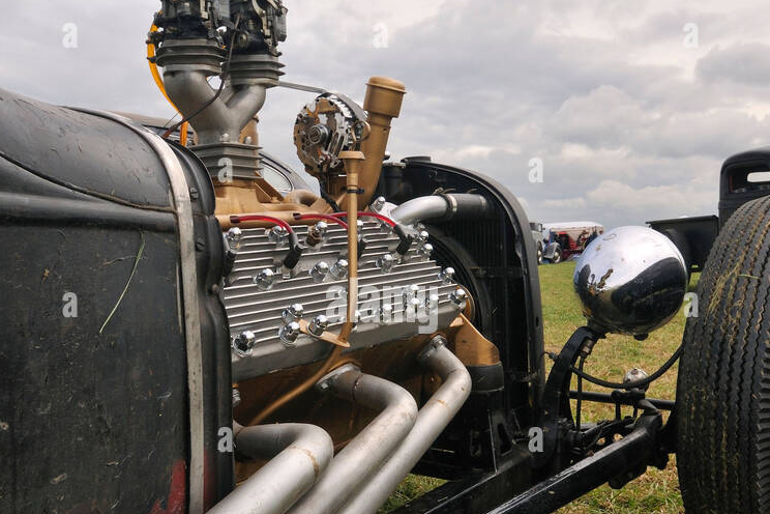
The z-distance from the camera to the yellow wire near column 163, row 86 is 1.73 m.
